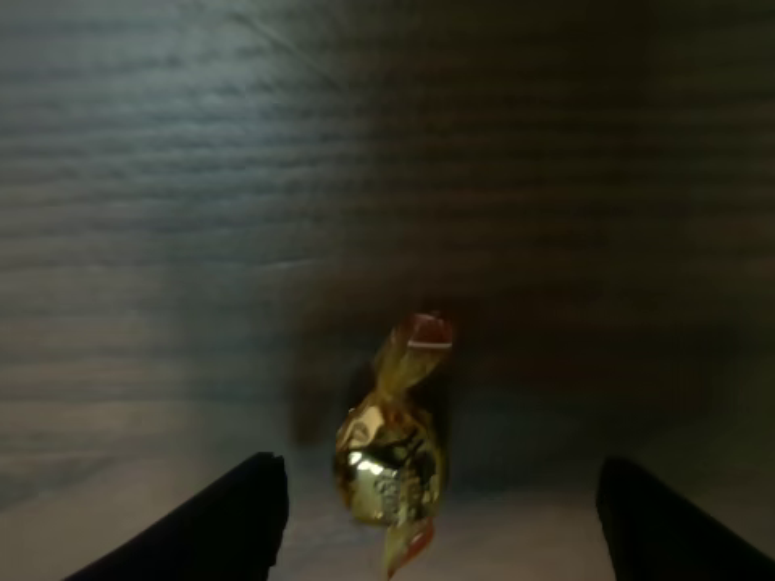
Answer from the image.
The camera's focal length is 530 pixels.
TCP lateral offset to the gold-wrapped candy	10 mm left
the gold-wrapped candy depth (from camera)	94 mm
